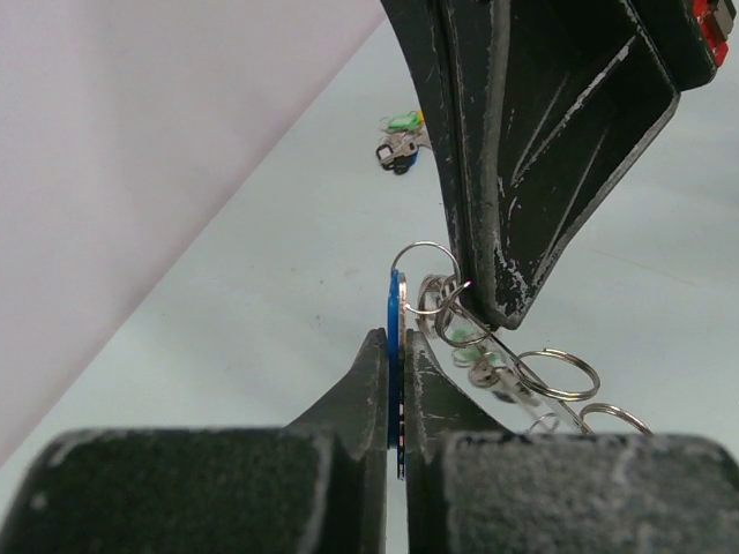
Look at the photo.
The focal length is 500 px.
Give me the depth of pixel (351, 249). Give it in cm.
approx. 60.4 cm
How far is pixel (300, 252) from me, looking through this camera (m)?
approx. 0.637 m
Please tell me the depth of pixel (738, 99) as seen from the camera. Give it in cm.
approx. 49.4 cm
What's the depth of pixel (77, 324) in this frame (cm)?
approx. 66.5 cm
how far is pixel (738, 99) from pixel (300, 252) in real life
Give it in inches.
approx. 20.5 in
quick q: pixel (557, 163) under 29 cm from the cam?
yes
